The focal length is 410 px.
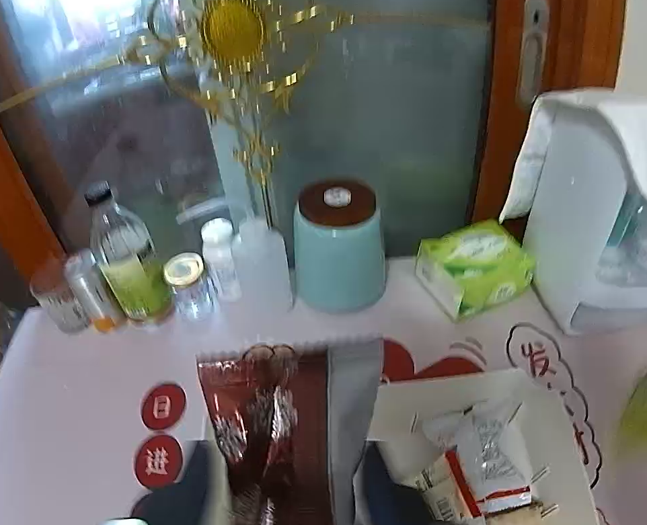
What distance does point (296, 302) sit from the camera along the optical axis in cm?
52.5

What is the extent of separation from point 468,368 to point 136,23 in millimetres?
527

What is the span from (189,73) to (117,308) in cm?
31.0

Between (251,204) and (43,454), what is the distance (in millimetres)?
410

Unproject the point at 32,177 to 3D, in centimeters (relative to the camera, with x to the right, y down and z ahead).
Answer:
(-37.6, -13.4, 44.5)

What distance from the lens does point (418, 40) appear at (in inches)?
16.76

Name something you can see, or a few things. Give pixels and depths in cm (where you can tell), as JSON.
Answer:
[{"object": "green tissue pack", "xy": [475, 277], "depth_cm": 46.2}, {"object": "white tray", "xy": [554, 442], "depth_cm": 30.5}, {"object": "cloth-covered white dispenser", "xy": [626, 216]}, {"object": "teal jar", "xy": [340, 250], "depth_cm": 44.7}]

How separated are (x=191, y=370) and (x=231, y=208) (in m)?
0.215

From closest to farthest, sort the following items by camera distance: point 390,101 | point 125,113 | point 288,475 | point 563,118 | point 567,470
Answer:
point 288,475, point 567,470, point 563,118, point 125,113, point 390,101

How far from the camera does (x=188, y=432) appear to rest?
390 mm

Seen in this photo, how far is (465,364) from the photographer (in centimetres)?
44.3

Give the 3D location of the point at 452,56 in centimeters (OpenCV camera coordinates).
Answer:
(15.8, -25.5, 43.9)

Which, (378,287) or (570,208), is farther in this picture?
(378,287)

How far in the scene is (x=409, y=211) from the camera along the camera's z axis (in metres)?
0.587

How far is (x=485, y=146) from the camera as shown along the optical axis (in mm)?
510

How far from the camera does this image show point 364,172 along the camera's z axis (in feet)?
1.762

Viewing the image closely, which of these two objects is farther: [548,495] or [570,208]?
[570,208]

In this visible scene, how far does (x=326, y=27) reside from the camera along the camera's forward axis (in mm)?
405
